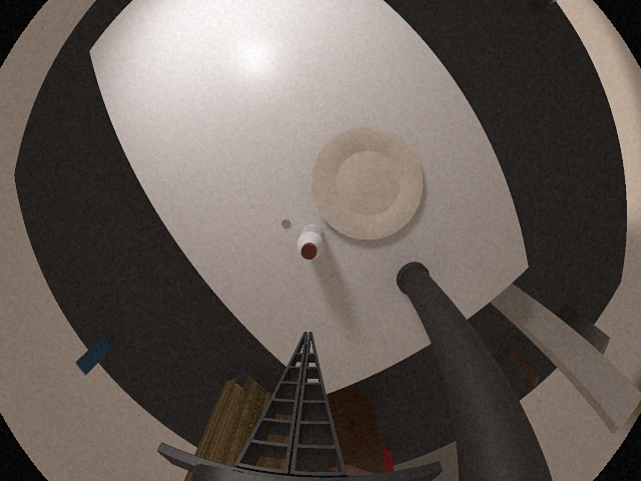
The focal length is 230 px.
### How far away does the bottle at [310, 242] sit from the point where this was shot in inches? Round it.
Judging by eye, the bottle at [310, 242] is 17 inches from the camera.

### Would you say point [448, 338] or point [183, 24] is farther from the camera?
Ranking point [448, 338] and point [183, 24] by depth, the farther comes out as point [183, 24].

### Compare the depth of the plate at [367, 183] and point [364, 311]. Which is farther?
Given the plate at [367, 183] and point [364, 311], the farther one from the lens is point [364, 311].

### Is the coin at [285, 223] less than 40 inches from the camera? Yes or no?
yes

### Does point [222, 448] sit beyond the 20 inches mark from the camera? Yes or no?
yes

